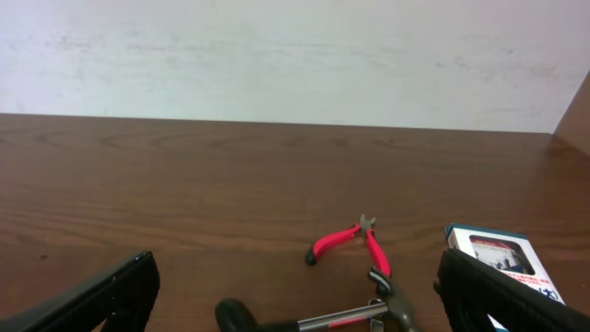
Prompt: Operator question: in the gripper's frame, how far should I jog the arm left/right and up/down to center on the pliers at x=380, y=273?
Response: 8.1cm right / 13.6cm down.

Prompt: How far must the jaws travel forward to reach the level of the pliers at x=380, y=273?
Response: 13.9cm.

